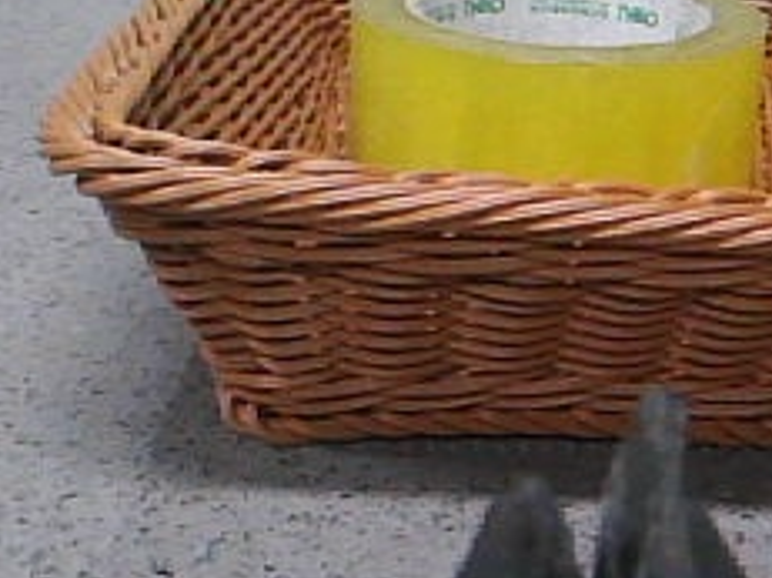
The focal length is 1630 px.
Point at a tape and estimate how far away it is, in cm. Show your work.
Location: (526, 68)
Opposite edges: (352, 61), (759, 83)
Apparent size = √((759 − 352)² + (83 − 61)²) = 408 px
Physical size ≈ 10.3 cm
Distance = focal length × physical size / apparent size = 1630 × 10.3 / 408 = 41.1 cm
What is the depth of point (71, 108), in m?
0.31
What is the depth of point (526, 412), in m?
0.33
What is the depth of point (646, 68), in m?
0.39
